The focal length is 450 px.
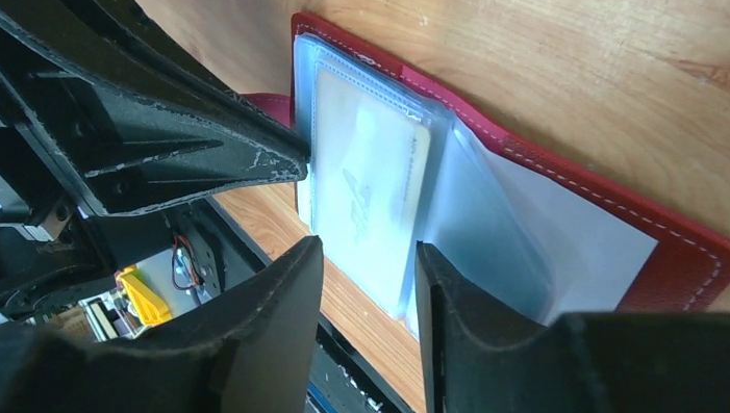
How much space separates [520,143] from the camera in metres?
0.116

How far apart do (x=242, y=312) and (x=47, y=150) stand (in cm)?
11.3

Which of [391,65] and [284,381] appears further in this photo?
[391,65]

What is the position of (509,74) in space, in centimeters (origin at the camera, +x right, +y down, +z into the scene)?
(3.8, -3.5, 11.4)

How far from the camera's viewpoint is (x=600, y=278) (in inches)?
4.35

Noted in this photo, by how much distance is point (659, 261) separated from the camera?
0.098 m

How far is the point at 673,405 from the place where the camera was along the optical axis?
0.030 meters

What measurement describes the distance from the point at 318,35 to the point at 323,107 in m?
0.026

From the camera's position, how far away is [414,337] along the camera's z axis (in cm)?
20.2

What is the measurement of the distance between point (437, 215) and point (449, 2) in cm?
6.5

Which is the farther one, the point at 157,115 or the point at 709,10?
the point at 157,115

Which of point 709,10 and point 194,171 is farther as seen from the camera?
point 194,171

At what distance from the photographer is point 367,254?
185 millimetres

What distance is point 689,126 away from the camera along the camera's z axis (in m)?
0.087

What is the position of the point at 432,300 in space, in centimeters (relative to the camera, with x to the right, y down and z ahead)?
(1.5, 2.0, 9.7)

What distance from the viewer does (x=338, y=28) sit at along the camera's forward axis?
0.519 ft

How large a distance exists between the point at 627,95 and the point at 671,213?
0.091 feet
